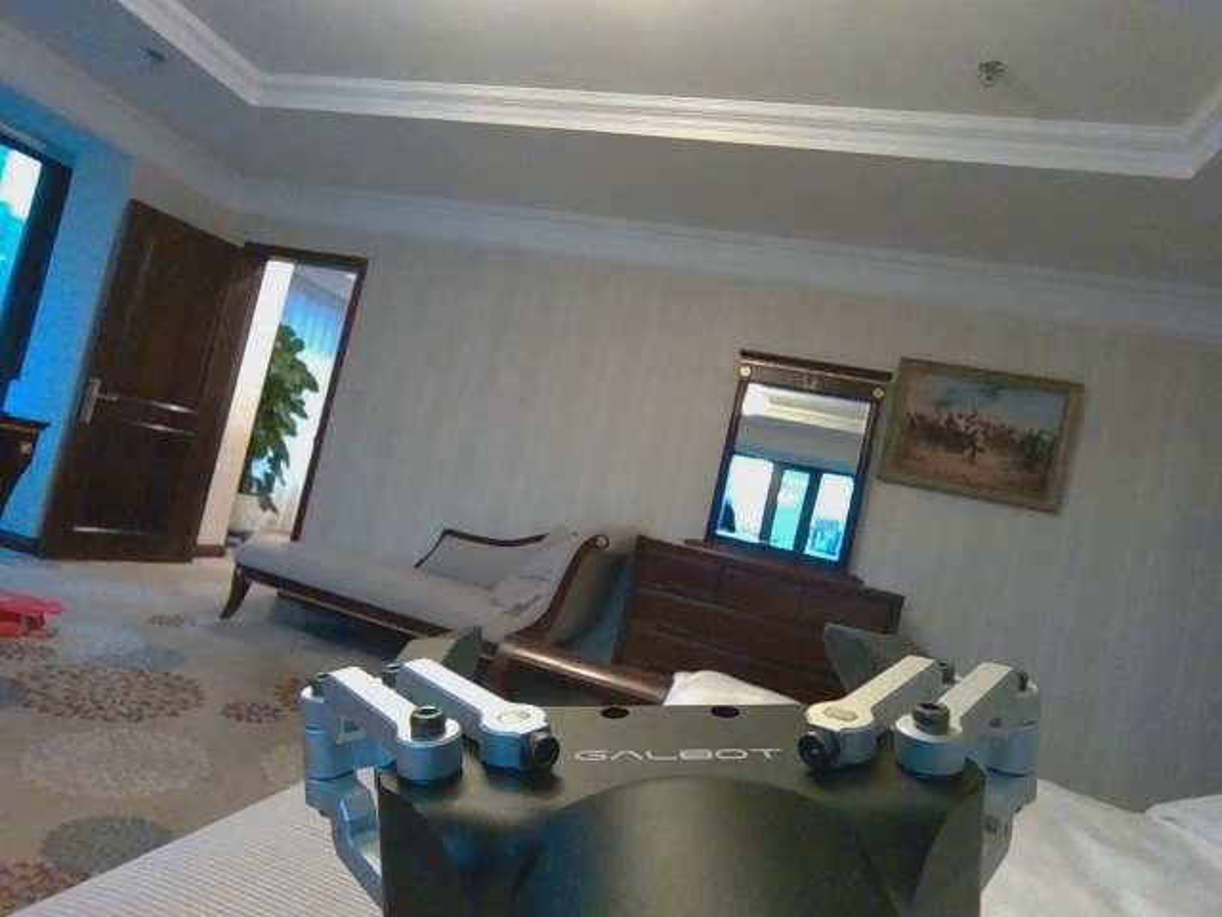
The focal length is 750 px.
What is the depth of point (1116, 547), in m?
3.280
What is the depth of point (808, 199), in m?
3.277
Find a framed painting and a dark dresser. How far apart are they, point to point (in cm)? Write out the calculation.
Framed painting: at (982, 434), depth ~ 346.6 cm
Dark dresser: at (745, 616), depth ~ 318.8 cm
Offset across the image ~ 138.9 cm
Depth offset = 346.6 - 318.8 = 27.8 cm
Straight-line distance = sqrt(offset across the image**2 + depth offset**2) = sqrt(138.9**2 + 27.8**2) = 141.7 cm
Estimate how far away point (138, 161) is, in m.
4.010
